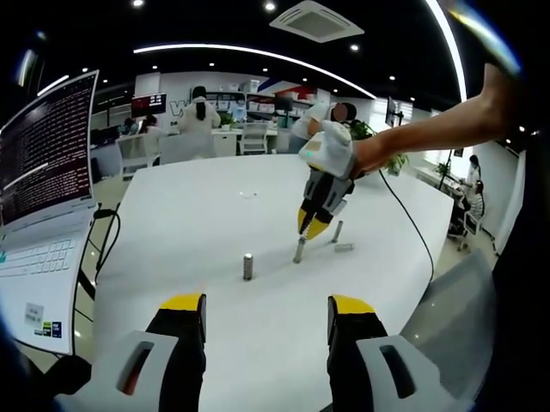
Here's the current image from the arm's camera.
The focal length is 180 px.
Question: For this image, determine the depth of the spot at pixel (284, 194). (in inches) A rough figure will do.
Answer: 26 inches.

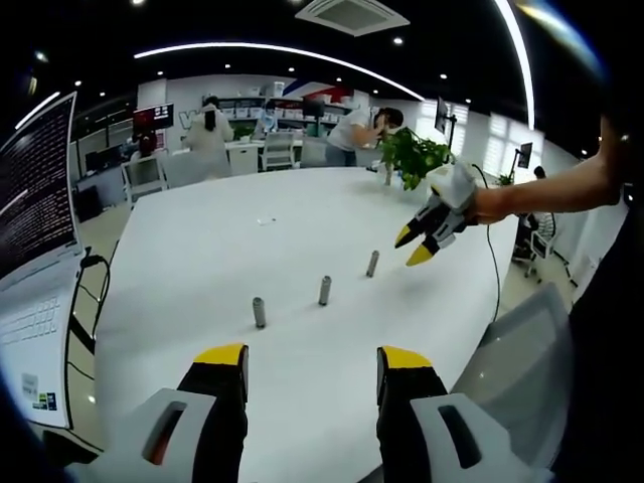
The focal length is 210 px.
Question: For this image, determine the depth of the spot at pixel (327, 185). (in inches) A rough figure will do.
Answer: 38 inches.

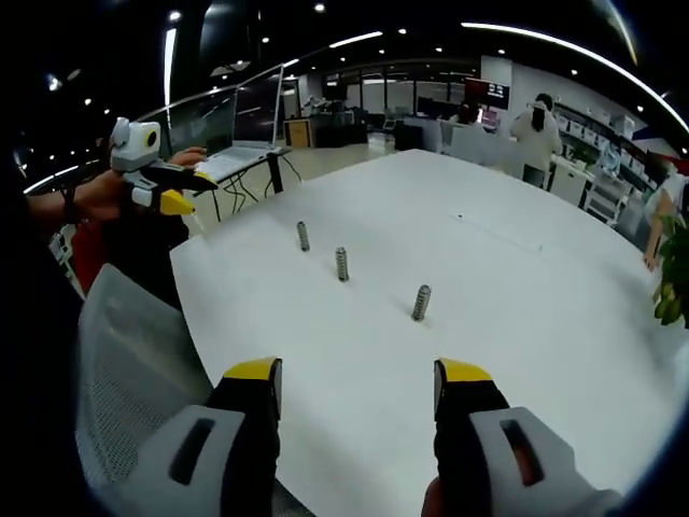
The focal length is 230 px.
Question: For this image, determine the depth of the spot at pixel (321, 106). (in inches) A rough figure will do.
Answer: 172 inches.

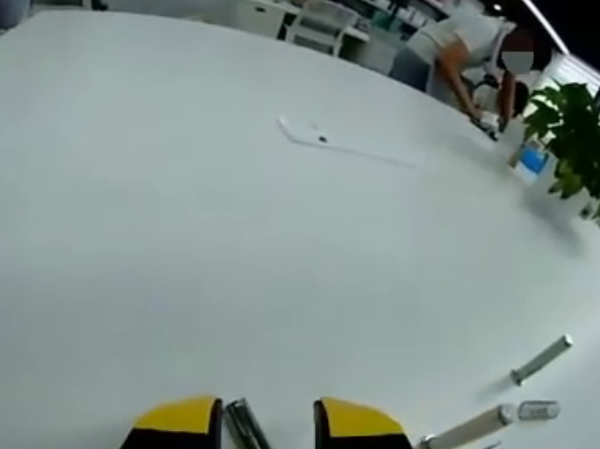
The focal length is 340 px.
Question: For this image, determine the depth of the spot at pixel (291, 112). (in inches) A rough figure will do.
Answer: 17 inches.

